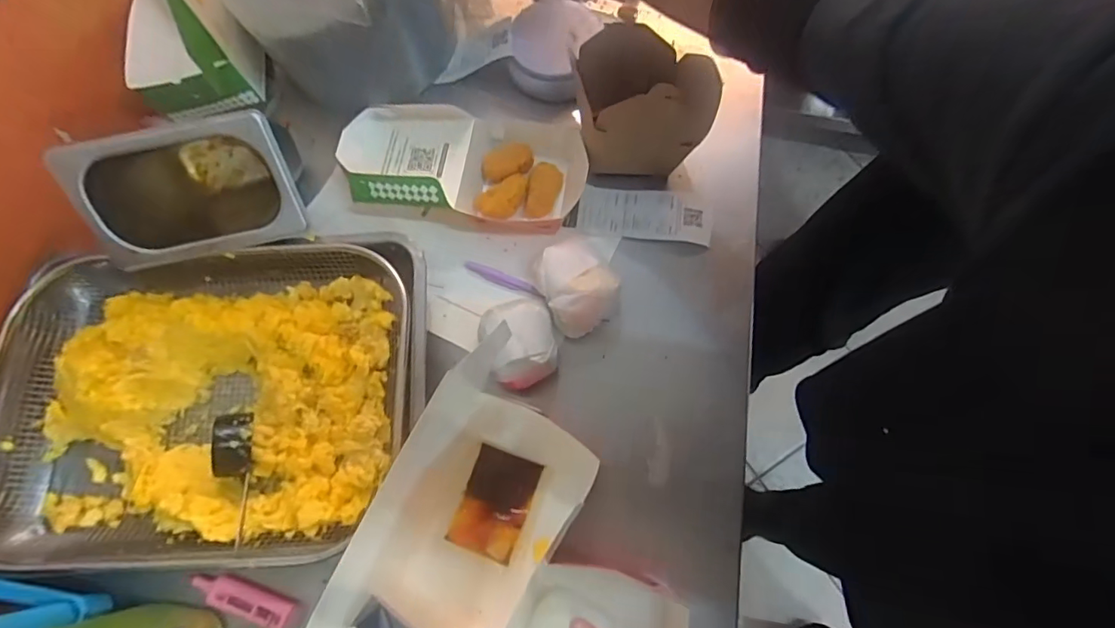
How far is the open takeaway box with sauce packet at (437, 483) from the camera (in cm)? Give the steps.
Edges: (503, 323), (322, 627)
Physical size ≈ 30.5 cm
Apparent size = sqrt((503 - 322)^2 + (627 - 323)^2) = 354 px
Focal length ≈ 520 px
Depth = focal length * physical size / apparent size = 520 * 30.5 / 354 = 44.8 cm
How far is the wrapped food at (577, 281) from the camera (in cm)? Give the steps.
Edges: (554, 243), (593, 330)
Physical size ≈ 9.2 cm
Apparent size = sqrt((593 - 554)^2 + (330 - 243)^2) = 95 px
Depth = focal length * physical size / apparent size = 520 * 9.2 / 95 = 50.4 cm
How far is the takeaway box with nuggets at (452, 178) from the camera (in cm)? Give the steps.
Edges: (337, 144), (585, 180)
Physical size ≈ 26.1 cm
Apparent size = sqrt((585 - 337)^2 + (180 - 144)^2) = 251 px
Depth = focal length * physical size / apparent size = 520 * 26.1 / 251 = 54.1 cm
